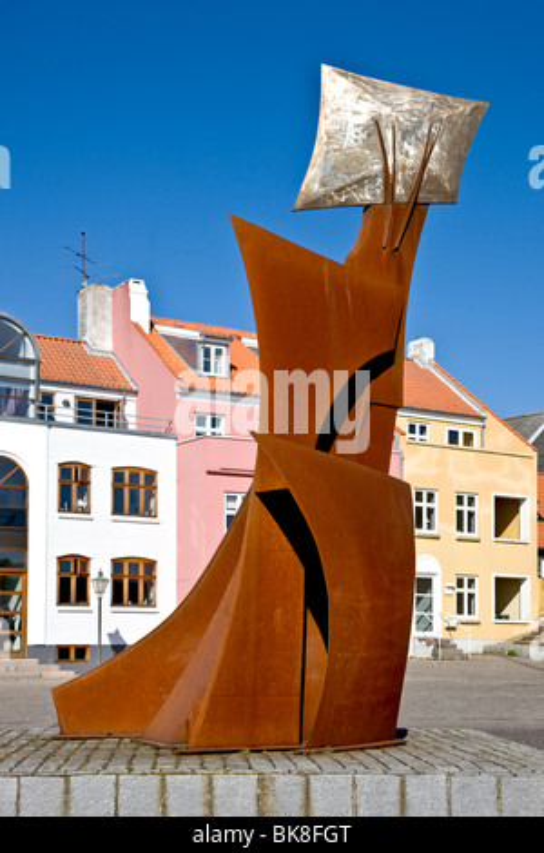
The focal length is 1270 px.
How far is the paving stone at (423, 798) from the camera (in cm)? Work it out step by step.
Edges: (405, 795), (446, 795)
Physical size: about 29.4 cm
Size in the image = 446 - 405 = 41 px
Depth = focal length * physical size / size in the image = 1270 * 29.4 / 41 = 910.7 cm
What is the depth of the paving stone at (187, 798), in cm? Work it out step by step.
Edges: (165, 795), (209, 795)
Physical size: about 30.7 cm
Size in the image = 209 - 165 = 44 px
Depth = focal length * physical size / size in the image = 1270 * 30.7 / 44 = 886.1 cm
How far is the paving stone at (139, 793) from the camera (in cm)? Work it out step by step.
Edges: (117, 795), (160, 795)
Physical size: about 29.4 cm
Size in the image = 160 - 117 = 43 px
Depth = focal length * physical size / size in the image = 1270 * 29.4 / 43 = 868.3 cm
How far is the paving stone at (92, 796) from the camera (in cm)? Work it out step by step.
Edges: (69, 796), (115, 796)
Physical size: about 30.9 cm
Size in the image = 115 - 69 = 46 px
Depth = focal length * physical size / size in the image = 1270 * 30.9 / 46 = 853.1 cm
